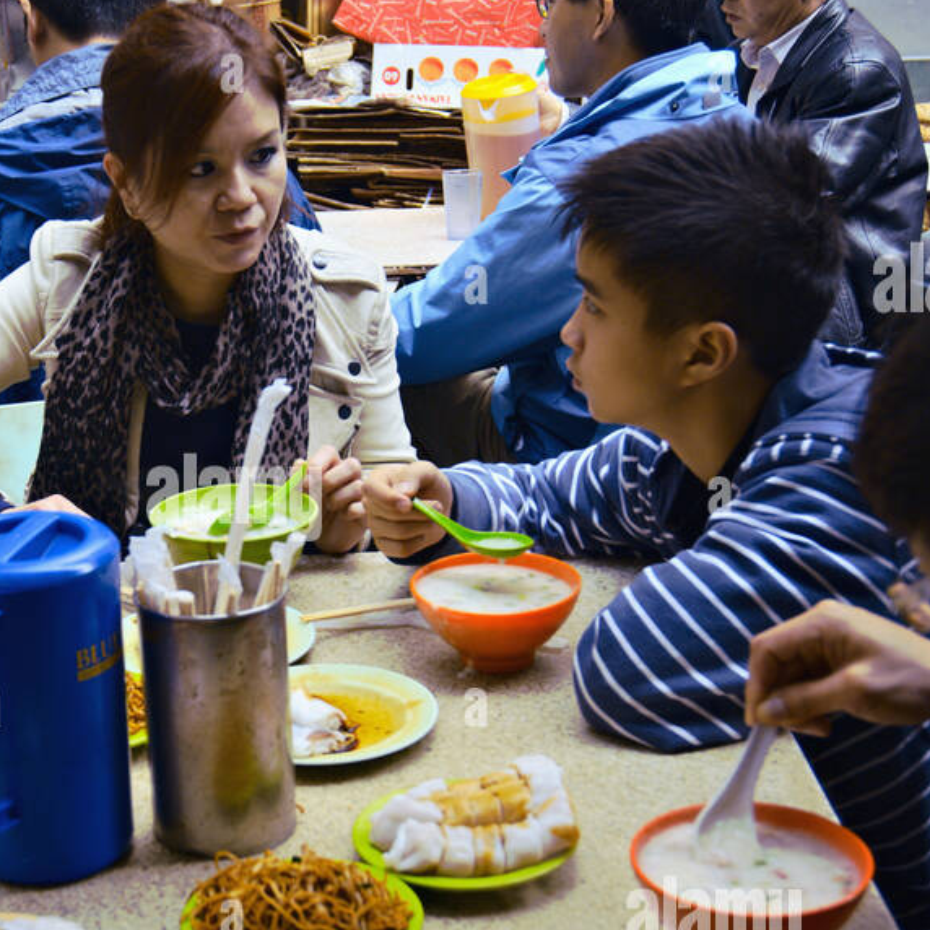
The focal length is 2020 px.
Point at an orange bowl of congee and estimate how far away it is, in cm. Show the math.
Location: (750, 890)
Edge pixels: (647, 890), (870, 883)
Size in pixels = √((870 − 647)² + (890 − 883)²) = 223 px
Physical size ≈ 14.2 cm
Depth = focal length × physical size ÷ size in pixels = 2020 × 14.2 ÷ 223 = 128.6 cm
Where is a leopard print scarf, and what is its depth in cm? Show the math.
Location: (156, 363)
Edge pixels: (36, 459), (312, 291)
Size in pixels = √((312 − 36)² + (459 − 291)²) = 323 px
Physical size ≈ 36.5 cm
Depth = focal length × physical size ÷ size in pixels = 2020 × 36.5 ÷ 323 = 228.3 cm
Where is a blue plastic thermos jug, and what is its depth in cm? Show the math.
Location: (31, 695)
Edge pixels: (15, 512), (49, 885)
Size in pixels = √((49 − 15)² + (885 − 512)²) = 375 px
Physical size ≈ 24.4 cm
Depth = focal length × physical size ÷ size in pixels = 2020 × 24.4 ÷ 375 = 131.4 cm
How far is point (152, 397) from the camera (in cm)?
230.0
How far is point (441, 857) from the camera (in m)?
1.336
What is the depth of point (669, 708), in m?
1.514
